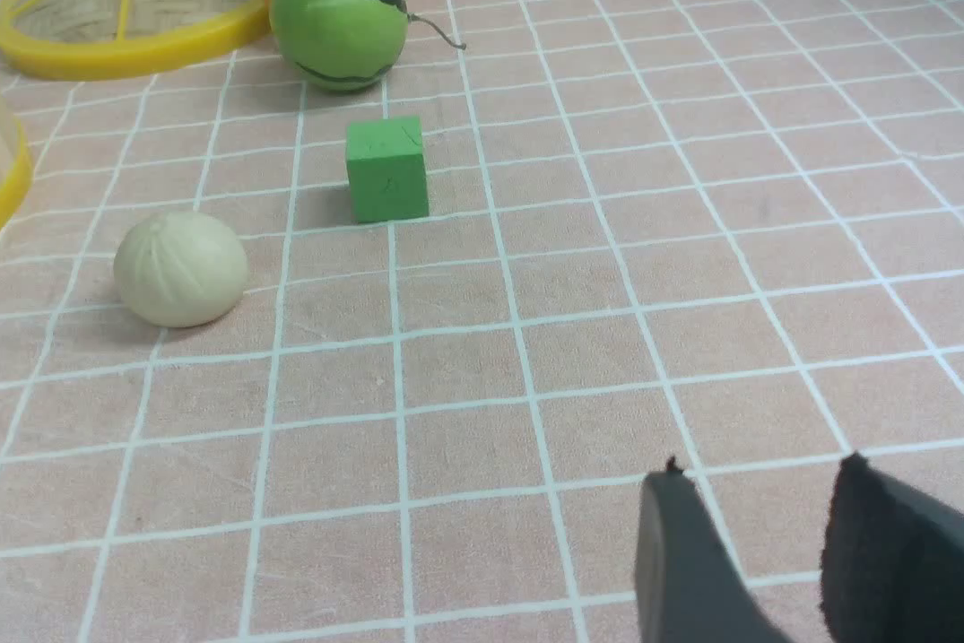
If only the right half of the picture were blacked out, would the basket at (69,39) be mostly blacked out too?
no
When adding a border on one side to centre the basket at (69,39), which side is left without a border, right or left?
right
